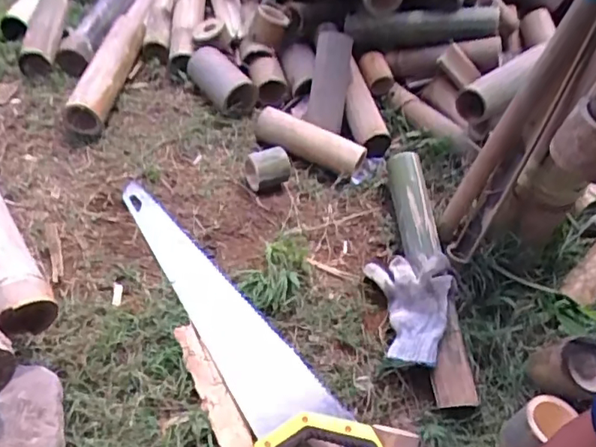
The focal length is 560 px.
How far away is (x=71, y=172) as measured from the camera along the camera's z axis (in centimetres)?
90.9

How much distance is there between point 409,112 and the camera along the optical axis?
3.510ft

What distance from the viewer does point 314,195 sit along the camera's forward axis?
0.948m

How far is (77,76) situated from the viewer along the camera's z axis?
1112 millimetres

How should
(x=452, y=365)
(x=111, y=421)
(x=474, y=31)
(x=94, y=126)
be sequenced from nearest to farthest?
(x=111, y=421) < (x=452, y=365) < (x=94, y=126) < (x=474, y=31)

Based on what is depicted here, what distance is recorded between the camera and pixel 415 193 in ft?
2.960

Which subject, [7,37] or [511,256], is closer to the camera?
[511,256]

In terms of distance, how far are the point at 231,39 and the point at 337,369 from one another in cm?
78.3

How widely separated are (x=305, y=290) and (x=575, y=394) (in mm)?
390

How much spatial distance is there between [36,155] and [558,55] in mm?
799

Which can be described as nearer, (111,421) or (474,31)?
(111,421)

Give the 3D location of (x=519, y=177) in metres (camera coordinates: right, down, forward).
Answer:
(0.311, -0.065, 0.784)

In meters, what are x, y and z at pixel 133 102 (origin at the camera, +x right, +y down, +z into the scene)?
(-0.317, -0.233, 1.075)

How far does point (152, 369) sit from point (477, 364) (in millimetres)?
445

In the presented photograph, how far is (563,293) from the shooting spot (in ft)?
2.918

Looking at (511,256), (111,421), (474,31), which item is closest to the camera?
(111,421)

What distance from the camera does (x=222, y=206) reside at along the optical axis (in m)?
0.878

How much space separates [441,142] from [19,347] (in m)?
0.737

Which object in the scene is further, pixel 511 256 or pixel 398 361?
pixel 511 256

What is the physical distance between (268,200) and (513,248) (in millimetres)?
383

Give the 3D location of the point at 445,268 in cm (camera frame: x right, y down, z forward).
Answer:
(21.2, 6.5, 80.5)

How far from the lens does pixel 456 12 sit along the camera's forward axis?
105.4cm

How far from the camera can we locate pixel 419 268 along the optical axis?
81.9 cm
